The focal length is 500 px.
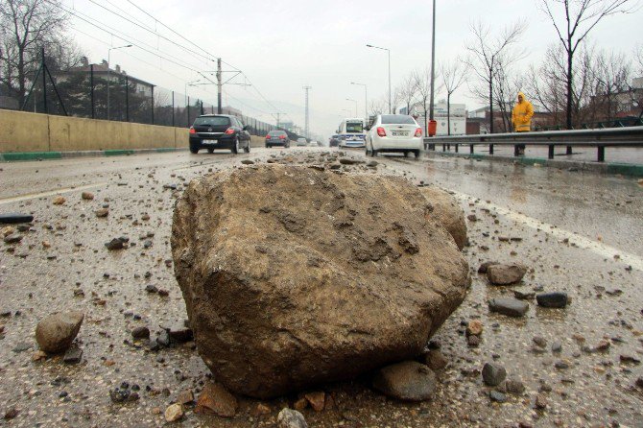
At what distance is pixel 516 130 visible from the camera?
17.1 meters

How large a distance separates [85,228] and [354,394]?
10.2ft

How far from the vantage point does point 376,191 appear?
2346 mm

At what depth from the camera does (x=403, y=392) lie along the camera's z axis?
1604 millimetres

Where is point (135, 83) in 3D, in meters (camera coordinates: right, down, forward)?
(-9.69, -6.79, 26.16)

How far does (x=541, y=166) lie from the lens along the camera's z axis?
1255 centimetres

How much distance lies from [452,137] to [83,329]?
20.1 m

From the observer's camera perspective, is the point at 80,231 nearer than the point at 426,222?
No

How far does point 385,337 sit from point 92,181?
6.73 m

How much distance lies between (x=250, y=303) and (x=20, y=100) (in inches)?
853

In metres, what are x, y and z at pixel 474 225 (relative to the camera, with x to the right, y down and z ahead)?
(1.32, 0.10, 4.31)

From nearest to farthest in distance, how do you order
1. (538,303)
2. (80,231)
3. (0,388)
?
(0,388), (538,303), (80,231)

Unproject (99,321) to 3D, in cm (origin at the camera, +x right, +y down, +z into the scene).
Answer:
(-97, 47, 219)

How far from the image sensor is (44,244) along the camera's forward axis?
3406mm

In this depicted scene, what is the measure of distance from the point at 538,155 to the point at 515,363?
599 inches

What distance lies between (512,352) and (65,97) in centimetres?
2232

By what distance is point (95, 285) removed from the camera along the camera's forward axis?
8.77 feet

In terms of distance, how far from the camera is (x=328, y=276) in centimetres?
165

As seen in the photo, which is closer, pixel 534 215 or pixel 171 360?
pixel 171 360

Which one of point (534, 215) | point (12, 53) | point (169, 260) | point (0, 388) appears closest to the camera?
point (0, 388)

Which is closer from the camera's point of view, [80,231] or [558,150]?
[80,231]

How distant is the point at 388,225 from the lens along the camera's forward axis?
2.11 meters

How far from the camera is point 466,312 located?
92.6 inches
